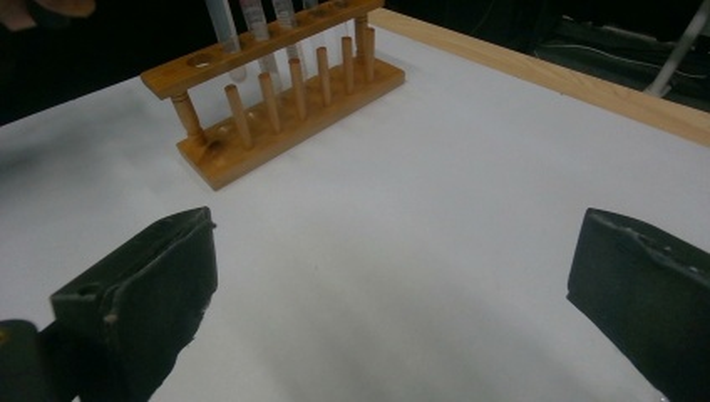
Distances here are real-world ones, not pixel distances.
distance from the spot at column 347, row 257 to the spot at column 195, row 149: 17 centimeters.
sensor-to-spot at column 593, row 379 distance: 20 centimeters.
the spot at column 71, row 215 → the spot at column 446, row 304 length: 30 centimeters.
